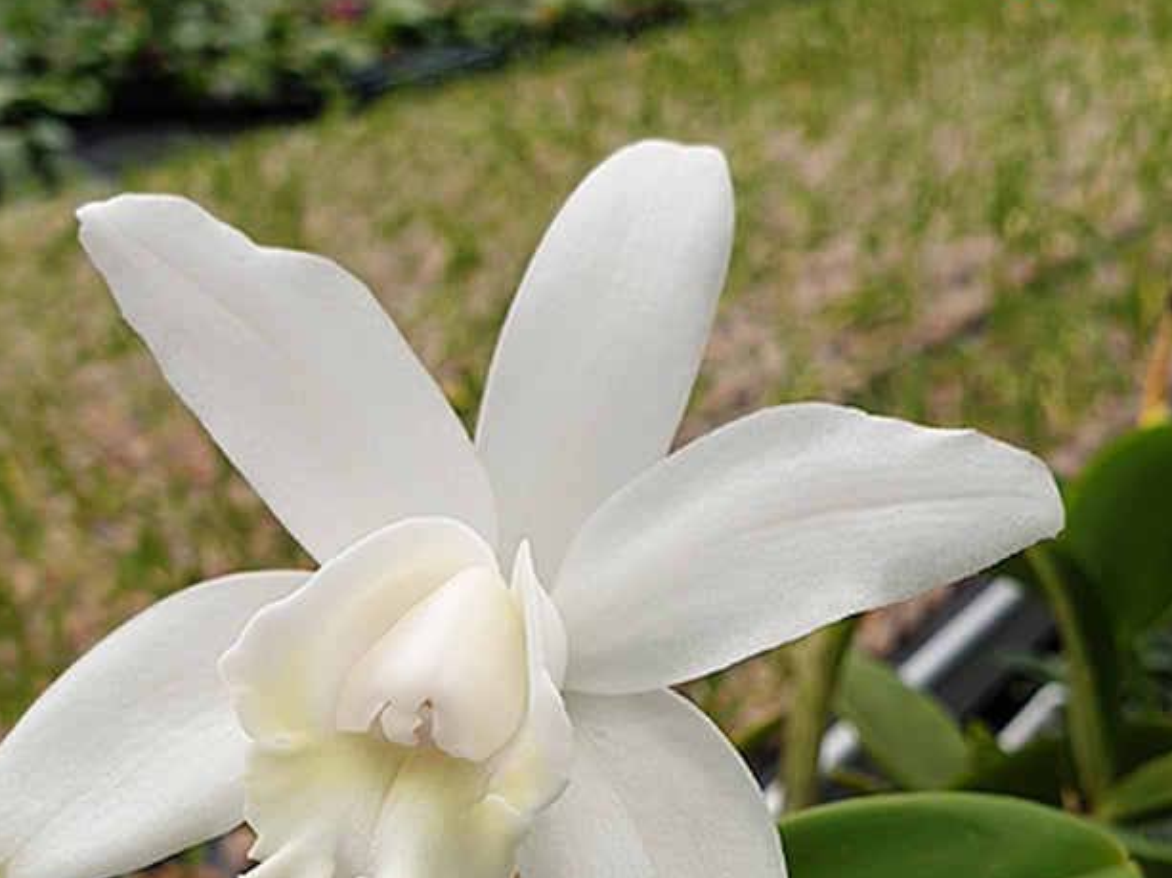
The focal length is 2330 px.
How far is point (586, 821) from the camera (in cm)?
22.8
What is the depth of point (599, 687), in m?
0.229
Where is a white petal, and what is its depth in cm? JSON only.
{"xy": [786, 538], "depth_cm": 22.1}
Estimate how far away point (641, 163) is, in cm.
23.7
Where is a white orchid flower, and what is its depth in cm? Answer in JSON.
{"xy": [492, 616], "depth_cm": 21.5}
